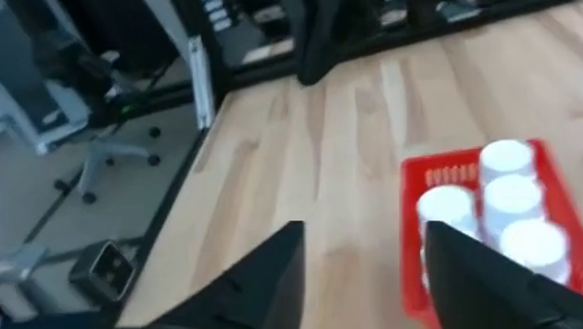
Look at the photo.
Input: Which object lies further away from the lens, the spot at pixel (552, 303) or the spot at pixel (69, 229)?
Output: spot at pixel (69, 229)
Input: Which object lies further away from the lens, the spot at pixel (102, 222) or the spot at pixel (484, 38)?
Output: spot at pixel (102, 222)
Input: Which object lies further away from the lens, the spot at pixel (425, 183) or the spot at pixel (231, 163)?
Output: spot at pixel (231, 163)
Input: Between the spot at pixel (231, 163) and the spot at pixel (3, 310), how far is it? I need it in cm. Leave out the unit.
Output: 91.9
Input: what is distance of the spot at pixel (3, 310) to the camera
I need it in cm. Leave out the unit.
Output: 111.8
